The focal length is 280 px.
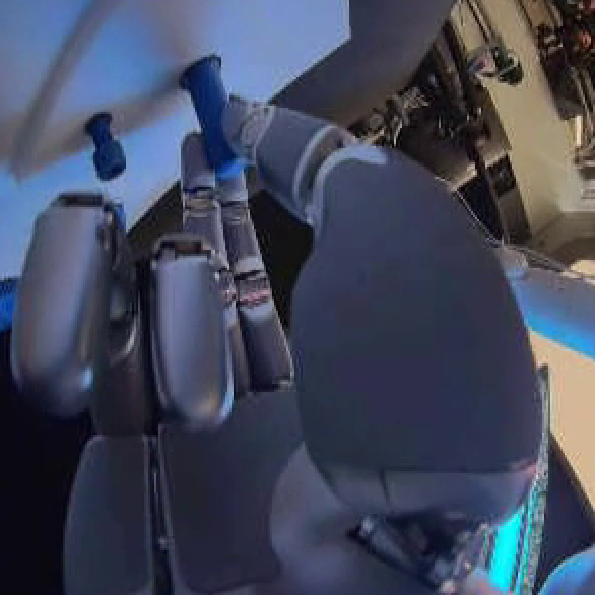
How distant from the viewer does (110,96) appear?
78 mm

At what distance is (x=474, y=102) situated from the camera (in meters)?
0.45

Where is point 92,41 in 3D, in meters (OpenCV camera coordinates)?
(-0.064, -0.059, 0.053)

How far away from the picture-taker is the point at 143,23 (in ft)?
0.20

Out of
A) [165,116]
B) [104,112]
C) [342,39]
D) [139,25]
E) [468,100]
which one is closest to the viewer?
[139,25]

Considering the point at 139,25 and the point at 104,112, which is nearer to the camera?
the point at 139,25

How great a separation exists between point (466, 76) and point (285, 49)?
54.1 cm

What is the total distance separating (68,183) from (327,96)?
0.28 meters

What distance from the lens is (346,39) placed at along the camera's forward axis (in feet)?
0.55

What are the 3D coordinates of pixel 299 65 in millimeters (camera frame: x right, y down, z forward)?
(2, -133, 167)

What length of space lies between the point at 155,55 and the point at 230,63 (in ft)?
0.17

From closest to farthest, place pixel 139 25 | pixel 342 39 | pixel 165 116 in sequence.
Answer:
pixel 139 25 → pixel 165 116 → pixel 342 39

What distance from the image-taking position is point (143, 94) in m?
0.09

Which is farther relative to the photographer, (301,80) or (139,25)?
(301,80)

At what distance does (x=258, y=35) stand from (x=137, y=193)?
0.453ft

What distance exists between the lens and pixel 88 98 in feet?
0.23

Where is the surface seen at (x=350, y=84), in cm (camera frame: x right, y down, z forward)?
(6.6, -20.5, 28.4)

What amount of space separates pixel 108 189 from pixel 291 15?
0.14m

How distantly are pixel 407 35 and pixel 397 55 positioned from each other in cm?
5.2

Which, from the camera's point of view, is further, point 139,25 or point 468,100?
point 468,100

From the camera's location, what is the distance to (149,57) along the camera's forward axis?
75mm

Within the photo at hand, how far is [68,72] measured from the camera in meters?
0.06

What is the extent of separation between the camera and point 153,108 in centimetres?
10.5
